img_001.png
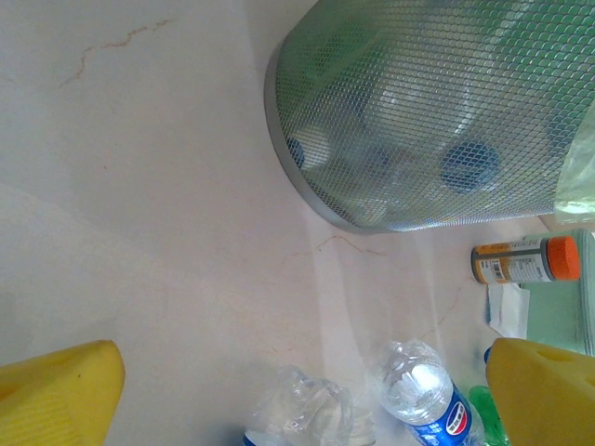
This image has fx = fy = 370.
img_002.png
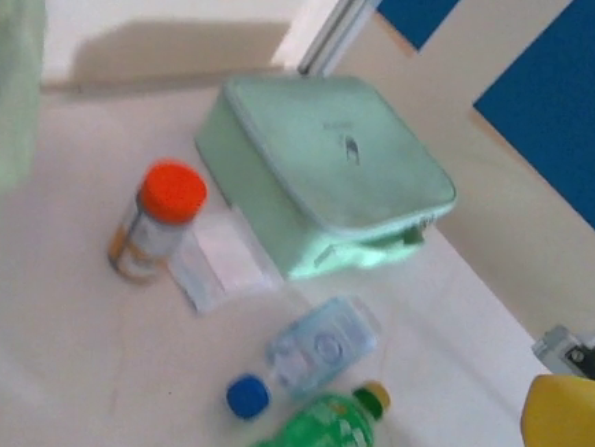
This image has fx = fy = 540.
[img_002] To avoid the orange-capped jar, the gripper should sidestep right.
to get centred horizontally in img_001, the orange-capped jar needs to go left.
